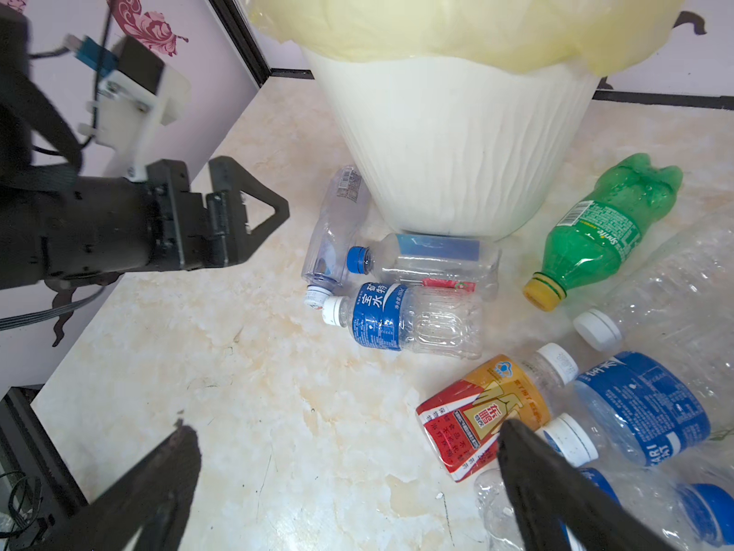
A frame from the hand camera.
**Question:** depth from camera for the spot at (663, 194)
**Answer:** Depth: 11.3 in.

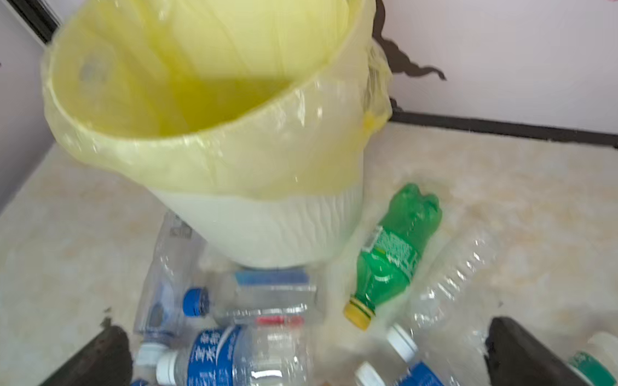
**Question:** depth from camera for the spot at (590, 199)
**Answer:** Depth: 18.2 in.

